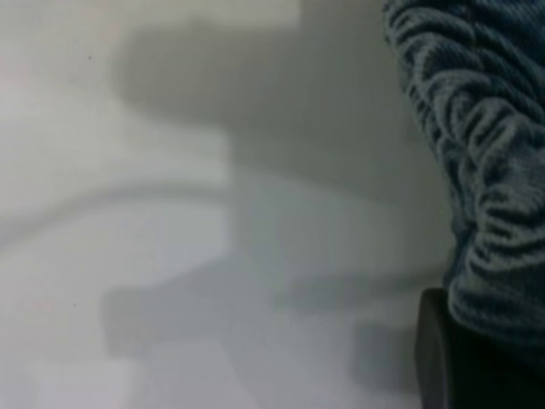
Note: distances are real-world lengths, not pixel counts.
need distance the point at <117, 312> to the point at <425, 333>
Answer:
8.2 cm.
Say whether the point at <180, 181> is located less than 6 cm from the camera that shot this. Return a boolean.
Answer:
False
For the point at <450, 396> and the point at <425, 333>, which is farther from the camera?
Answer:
The point at <425, 333>.
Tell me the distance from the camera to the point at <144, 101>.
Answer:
14.4 cm.
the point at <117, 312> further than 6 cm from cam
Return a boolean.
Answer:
True
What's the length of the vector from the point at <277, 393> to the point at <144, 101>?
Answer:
9.1 cm.
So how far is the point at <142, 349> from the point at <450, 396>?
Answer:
9.1 cm.
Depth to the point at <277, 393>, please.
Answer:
15.3 cm.
